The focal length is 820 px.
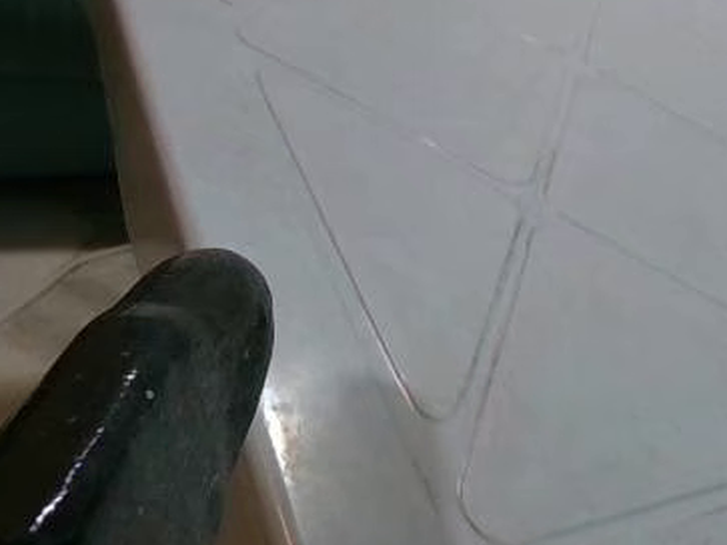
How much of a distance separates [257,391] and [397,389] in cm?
7.4

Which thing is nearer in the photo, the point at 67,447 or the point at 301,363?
the point at 67,447

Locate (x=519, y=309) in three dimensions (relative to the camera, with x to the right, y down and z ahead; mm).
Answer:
(40, 10, 205)

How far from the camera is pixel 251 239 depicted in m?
0.198

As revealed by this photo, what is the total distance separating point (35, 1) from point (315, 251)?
32.47 inches

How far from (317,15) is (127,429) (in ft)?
0.840

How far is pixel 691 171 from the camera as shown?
0.949 ft

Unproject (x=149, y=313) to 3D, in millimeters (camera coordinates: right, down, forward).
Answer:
(-21, 4, 82)

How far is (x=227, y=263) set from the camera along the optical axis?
0.333 feet

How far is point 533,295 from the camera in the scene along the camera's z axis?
21.2cm

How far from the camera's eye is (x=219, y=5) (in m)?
0.285

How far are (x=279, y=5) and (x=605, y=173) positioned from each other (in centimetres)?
13.4

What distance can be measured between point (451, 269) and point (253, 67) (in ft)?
0.326

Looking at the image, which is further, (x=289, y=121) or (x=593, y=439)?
(x=289, y=121)

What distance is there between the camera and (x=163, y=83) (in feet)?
0.786

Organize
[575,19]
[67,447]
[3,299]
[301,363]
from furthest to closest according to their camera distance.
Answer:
[3,299], [575,19], [301,363], [67,447]

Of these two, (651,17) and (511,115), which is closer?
(511,115)

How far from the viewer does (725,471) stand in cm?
18.2

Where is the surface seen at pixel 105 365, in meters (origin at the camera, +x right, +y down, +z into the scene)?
(-0.022, 0.008, 0.073)

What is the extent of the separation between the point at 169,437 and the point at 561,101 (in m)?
0.260

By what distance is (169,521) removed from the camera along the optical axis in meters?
0.076

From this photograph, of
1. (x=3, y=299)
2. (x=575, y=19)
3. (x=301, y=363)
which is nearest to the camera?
(x=301, y=363)

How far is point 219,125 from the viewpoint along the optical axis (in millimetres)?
230
